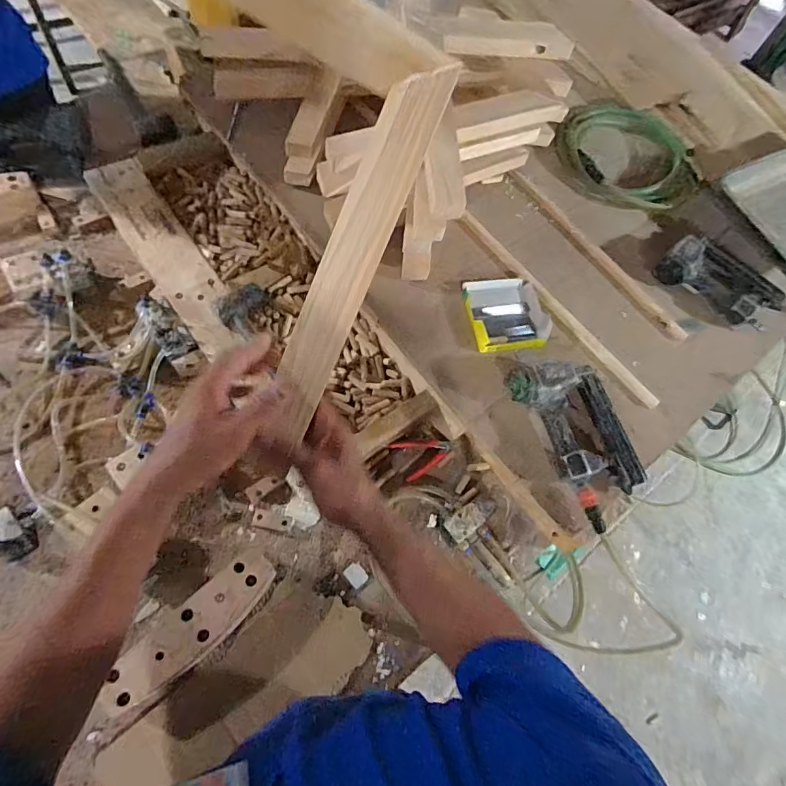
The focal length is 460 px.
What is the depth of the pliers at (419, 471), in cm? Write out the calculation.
Edge pixels: (389, 448), (451, 448)
Real size across the line of sight ≈ 11.3 cm
Size in pixels = 451 - 389 = 62 px
Distance = focal length · real size / size in pixels = 460 · 11.3 / 62 = 83.8 cm
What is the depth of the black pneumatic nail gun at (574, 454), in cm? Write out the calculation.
Edge pixels: (508, 368), (606, 527)
Real size across the line of sight ≈ 30.1 cm
Size in pixels = √((606 - 508)² + (527 - 368)²) = 187 px
Distance = focal length · real size / size in pixels = 460 · 30.1 / 187 = 74.0 cm
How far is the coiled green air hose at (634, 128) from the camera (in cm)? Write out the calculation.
Edge pixels: (555, 151), (690, 151)
Real size across the line of sight ≈ 31.6 cm
Size in pixels = 690 - 555 = 135 px
Distance = focal length · real size / size in pixels = 460 · 31.6 / 135 = 107.7 cm
